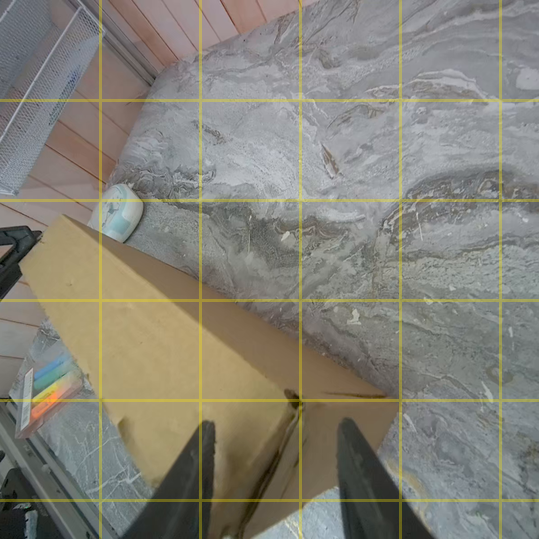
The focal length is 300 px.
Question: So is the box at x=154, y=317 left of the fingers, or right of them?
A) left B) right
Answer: A

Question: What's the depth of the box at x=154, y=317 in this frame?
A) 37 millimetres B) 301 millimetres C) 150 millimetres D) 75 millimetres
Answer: C

